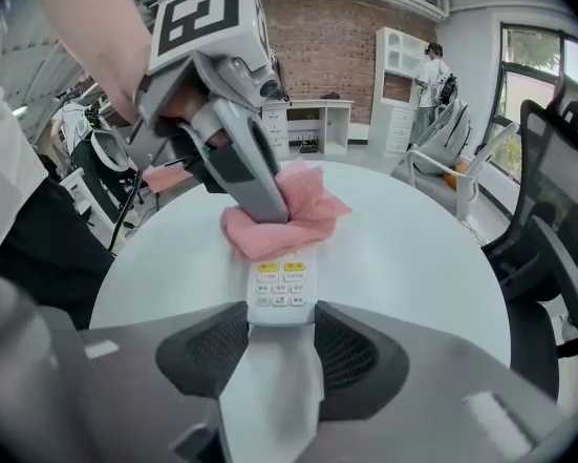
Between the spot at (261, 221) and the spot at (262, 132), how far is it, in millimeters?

approx. 78 mm

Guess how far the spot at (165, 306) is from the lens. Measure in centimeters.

approx. 12.4 cm

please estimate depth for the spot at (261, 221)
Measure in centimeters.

approx. 12.8 cm

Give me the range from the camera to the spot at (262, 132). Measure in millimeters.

approx. 123 mm

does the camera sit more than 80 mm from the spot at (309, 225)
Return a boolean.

true

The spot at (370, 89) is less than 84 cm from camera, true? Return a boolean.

false

